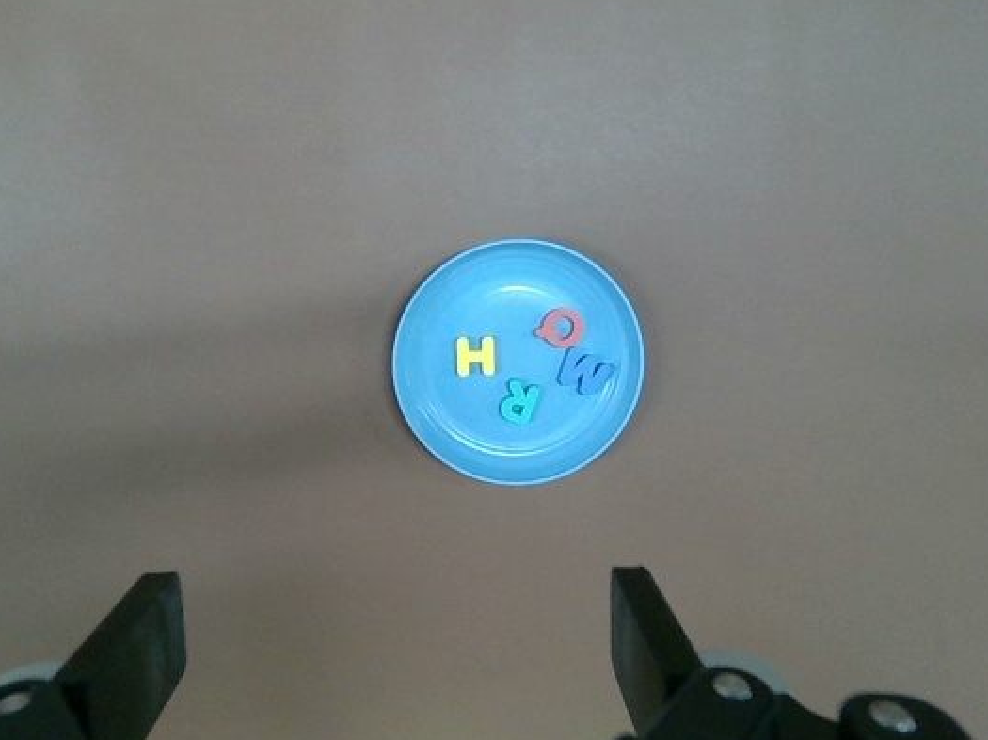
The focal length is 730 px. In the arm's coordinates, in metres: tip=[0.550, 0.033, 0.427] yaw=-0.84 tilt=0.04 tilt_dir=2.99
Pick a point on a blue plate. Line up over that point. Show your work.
Blue plate: at (499, 443)
Spot straight below the gripper: (442, 315)
Error right in the picture ≈ 0.045 m
Error up in the picture ≈ -0.107 m
Picture right, in the arm's axes = (cos(yaw), sin(yaw)) = (cos(-0.84), sin(-0.84)) = (0.667, -0.745)
Picture up, in the arm's axes = (-sin(yaw), cos(yaw)) = (0.745, 0.667)
Move = error right × picture right + error up × picture up = 0.045 × (0.667, -0.745) + (-0.107) × (0.745, 0.667) = (-0.050, -0.105) m
Target = tip + move = (0.550, 0.033) + (-0.050, -0.105) = (0.500, -0.072) m
Length of the move = √((-0.050)² + (-0.105)²) = 0.116 m
Already lined up (within 0.02 m)? 0.116 ≥ 0.02, so no
